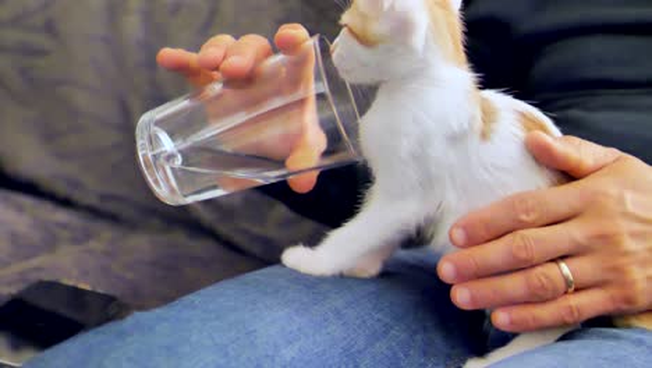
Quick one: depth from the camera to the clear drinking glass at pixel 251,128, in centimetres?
54.8 centimetres
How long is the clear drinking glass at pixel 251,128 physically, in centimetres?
12.0 centimetres
